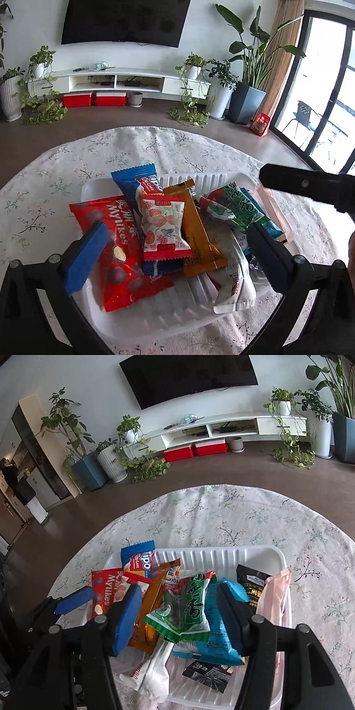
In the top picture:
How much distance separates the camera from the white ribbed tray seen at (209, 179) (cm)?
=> 26.6 cm
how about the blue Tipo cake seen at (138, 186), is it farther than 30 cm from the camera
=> no
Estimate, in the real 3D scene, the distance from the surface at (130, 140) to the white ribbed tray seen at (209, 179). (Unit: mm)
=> 184 mm
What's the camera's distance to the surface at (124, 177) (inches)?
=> 7.5 in
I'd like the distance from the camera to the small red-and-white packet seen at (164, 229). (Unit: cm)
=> 14.9 cm
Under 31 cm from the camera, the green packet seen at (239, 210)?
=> yes
